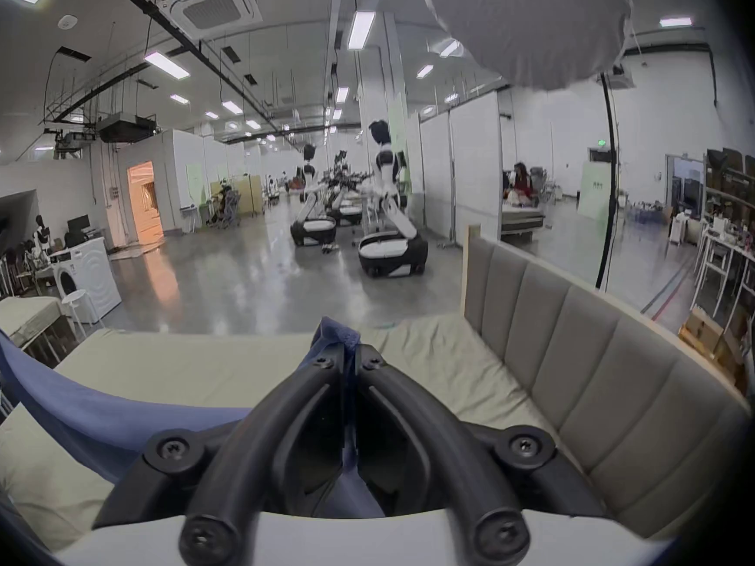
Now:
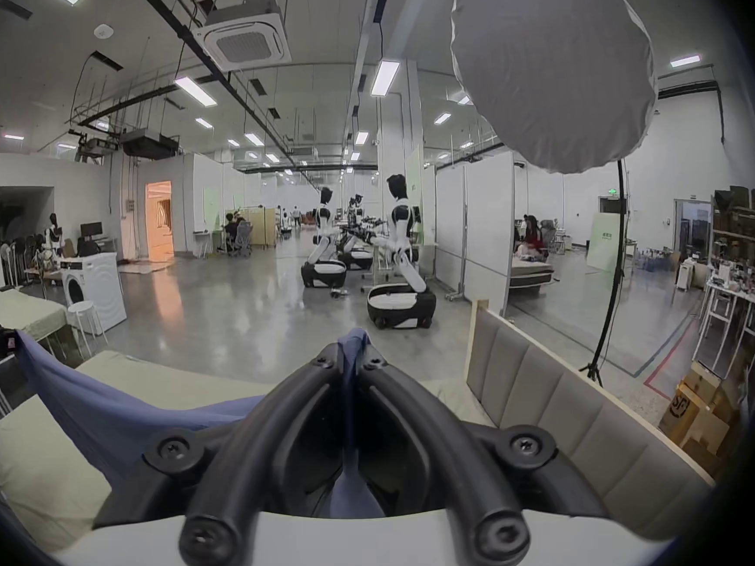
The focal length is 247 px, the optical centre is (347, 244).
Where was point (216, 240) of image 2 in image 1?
[204, 214]
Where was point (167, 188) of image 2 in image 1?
[149, 170]
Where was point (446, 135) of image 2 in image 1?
[430, 88]
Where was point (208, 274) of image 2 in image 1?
[199, 247]
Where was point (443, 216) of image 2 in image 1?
[430, 166]
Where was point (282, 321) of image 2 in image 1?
[275, 281]
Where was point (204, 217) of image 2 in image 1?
[190, 192]
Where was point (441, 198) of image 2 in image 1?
[426, 148]
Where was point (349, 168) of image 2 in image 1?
[333, 128]
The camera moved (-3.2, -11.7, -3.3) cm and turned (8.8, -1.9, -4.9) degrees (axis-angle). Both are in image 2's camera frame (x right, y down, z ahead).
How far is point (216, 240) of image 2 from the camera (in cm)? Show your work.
Match in image 1: (204, 214)
Lens distortion: too large to triangulate
Depth by eye ~ 698.7 cm
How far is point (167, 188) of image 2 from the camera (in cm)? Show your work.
Match in image 1: (149, 170)
Lens distortion: too large to triangulate
Depth by eye ~ 621.8 cm
